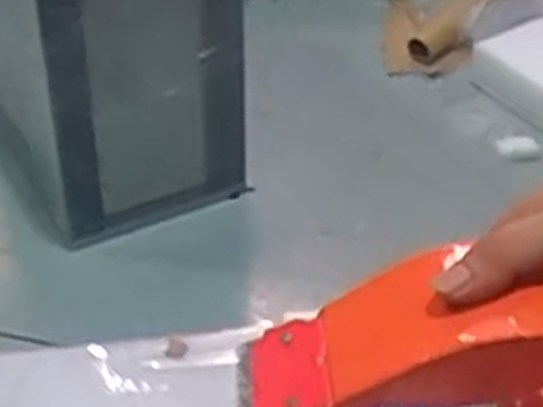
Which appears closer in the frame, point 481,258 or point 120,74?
point 481,258

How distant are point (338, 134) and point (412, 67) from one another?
22.1 cm

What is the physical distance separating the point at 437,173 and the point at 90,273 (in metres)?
0.656

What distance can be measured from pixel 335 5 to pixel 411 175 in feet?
1.370

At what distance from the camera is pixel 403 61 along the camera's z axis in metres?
1.972

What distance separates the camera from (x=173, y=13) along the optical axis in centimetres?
153.0

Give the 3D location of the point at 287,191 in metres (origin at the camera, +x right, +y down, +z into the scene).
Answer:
(0.027, -0.022, 1.817)

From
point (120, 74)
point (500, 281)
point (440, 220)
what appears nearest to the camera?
point (500, 281)

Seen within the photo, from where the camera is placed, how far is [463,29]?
6.555 ft

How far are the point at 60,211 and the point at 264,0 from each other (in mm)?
669

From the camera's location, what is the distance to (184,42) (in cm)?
158.2

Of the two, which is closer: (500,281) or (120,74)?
(500,281)

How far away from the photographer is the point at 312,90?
76.05 inches

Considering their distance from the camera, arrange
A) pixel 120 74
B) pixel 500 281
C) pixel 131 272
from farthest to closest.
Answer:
pixel 131 272 → pixel 120 74 → pixel 500 281

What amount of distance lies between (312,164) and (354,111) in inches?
5.88

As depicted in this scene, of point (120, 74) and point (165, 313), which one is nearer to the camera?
point (120, 74)

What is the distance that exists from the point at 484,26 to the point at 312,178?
46.8 cm

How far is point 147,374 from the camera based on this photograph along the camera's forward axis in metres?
0.754

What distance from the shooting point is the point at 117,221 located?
1.645 meters

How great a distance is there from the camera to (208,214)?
1.747 m

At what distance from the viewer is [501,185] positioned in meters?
1.909

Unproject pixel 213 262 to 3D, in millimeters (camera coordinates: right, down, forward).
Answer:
(-98, 99, 1751)

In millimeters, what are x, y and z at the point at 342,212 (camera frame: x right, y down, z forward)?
(119, 15, 1770)
